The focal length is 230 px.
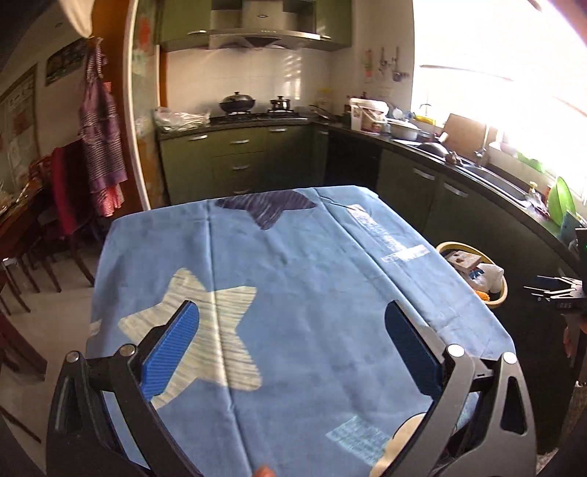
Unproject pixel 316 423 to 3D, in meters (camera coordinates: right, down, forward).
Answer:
(0.024, 0.177, 0.164)

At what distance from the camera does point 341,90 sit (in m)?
1.905

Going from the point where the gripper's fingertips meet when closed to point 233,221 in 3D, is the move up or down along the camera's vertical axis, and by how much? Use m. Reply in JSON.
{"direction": "up", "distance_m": 0.076}

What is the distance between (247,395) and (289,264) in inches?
8.40

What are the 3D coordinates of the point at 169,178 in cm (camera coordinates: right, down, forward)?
(-99.0, -50.8, 159.9)

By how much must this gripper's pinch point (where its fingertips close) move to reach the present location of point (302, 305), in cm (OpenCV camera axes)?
(1.5, 5.1, 16.2)

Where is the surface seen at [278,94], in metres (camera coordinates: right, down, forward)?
(-0.132, -1.507, 1.963)

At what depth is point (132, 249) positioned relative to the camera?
1.227ft

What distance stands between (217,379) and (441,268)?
1.317 ft

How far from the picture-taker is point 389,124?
1.259 metres

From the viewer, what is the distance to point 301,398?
18.8cm

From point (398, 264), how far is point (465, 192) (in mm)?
628

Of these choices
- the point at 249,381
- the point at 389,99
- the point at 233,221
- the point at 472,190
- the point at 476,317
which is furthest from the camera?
the point at 389,99

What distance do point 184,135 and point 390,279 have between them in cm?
173.1

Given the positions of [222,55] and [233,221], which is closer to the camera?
[233,221]

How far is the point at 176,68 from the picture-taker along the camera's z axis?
1464 mm

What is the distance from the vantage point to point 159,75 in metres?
1.323

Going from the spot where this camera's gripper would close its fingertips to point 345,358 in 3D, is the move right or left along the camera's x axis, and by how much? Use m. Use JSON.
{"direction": "right", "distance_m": 0.062}

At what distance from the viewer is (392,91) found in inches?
56.01

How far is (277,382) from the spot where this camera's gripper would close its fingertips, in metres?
0.135

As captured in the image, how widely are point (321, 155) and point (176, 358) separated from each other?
1836mm

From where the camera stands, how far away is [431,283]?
0.321m

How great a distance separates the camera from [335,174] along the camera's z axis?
160.2 centimetres

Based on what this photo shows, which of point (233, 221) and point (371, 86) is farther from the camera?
point (371, 86)

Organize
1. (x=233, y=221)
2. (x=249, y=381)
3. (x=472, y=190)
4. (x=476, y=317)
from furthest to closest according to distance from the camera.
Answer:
(x=472, y=190) → (x=233, y=221) → (x=476, y=317) → (x=249, y=381)

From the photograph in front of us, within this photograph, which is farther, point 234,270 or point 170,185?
point 170,185

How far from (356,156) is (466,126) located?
800mm
